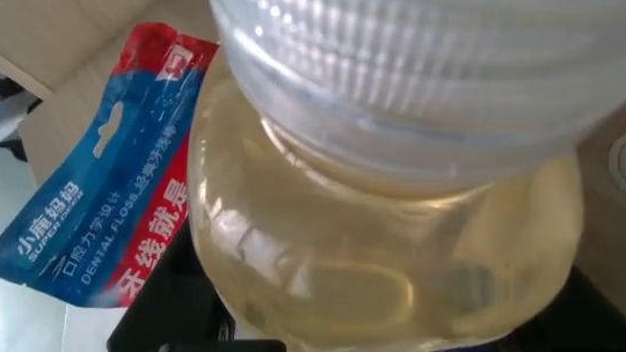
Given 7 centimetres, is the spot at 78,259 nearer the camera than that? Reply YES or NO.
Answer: NO
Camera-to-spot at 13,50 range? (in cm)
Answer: 49.7
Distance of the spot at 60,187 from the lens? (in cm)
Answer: 17.1
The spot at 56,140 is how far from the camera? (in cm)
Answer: 48.5
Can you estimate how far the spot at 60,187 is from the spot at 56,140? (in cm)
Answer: 38.4
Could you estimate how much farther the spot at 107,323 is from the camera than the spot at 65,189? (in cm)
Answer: 7.5
